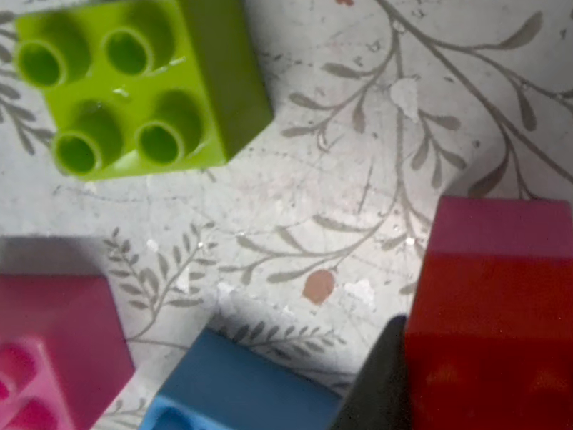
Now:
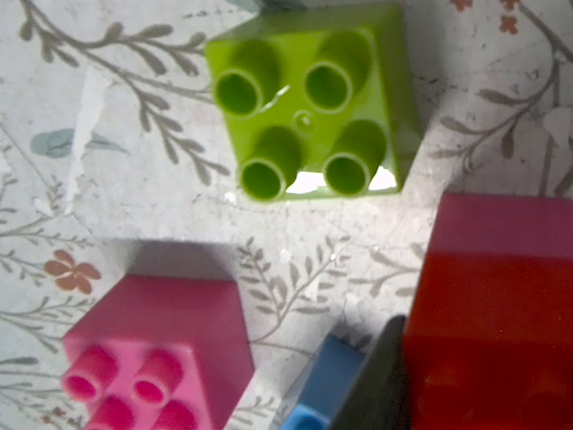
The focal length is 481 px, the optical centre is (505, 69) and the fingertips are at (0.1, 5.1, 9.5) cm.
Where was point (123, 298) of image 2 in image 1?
out of view
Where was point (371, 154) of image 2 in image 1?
[186, 123]
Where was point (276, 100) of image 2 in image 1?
[88, 74]
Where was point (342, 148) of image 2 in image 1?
[153, 118]
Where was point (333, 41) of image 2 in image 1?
[137, 11]
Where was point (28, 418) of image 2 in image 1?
out of view
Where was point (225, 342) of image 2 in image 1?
[94, 339]
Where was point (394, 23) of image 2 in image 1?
out of view
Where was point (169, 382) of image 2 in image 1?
[17, 378]
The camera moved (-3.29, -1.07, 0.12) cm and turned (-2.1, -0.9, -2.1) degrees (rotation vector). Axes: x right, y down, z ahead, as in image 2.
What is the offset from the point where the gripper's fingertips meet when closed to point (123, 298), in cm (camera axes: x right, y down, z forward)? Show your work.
In image 1: out of view, so can't triangulate
Depth by eye ~ 12.3 cm
Right of the camera ~ -9.8 cm
Down from the camera ~ 5.5 cm
From the fingertips = (right, down, depth) - fingertips = (-9.8, 5.5, 12.3) - (0.1, 5.1, 9.5) = (-9.9, 0.4, 2.8) cm
Between the fingers? no
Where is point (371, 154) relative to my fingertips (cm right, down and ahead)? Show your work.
In image 1: (186, 123)
Lens distortion: small
Corrected for the turn = (186, 123) rotated by (2.1, 0.9, 2.1) degrees = (196, 93)
Disparity in x = 196 - 371 = -175 px
Pixels from centre = 196 - 505 = -309 px
Depth = (focal length * move right - pixels from centre * move ahead) / disparity = (481 * (-3.29) - (-309) * 0.12) / (-175) = (-1582.49 - (-37.08)) / (-175) = -1545.41 / (-175) = 8.8 cm
Right of the camera ~ -2.4 cm
Down from the camera ~ 1.4 cm
From the fingertips = (right, down, depth) - fingertips = (-2.4, 1.4, 8.8) - (0.1, 5.1, 9.5) = (-2.5, -3.7, -0.7) cm
Between the fingers? no
